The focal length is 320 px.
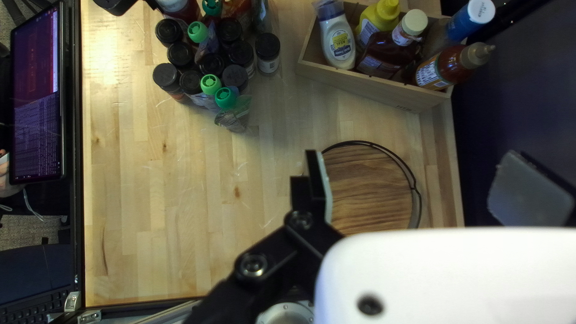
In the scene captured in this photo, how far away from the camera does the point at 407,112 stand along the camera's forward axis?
662 mm

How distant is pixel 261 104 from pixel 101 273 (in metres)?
0.46

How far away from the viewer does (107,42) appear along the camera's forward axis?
653 mm

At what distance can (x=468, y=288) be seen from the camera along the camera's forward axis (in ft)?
0.22

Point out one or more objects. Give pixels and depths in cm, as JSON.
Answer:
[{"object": "screen", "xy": [39, 96], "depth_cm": 65.7}]

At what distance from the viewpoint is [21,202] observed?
951 mm

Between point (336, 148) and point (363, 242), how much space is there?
0.56 metres

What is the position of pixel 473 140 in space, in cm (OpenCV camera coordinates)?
(50.2, -4.6, 83.4)

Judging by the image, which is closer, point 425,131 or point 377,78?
point 377,78

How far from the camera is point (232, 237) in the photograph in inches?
24.80

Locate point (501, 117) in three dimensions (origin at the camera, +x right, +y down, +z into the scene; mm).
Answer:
(511, -95, 740)

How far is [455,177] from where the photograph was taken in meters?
0.65

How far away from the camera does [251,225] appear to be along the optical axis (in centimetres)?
63.3

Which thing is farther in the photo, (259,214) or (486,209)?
(486,209)

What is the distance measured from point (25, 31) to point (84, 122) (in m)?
0.27

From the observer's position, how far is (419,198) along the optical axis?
2.053 ft

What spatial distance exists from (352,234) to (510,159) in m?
0.50

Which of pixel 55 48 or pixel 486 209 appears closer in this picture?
pixel 55 48
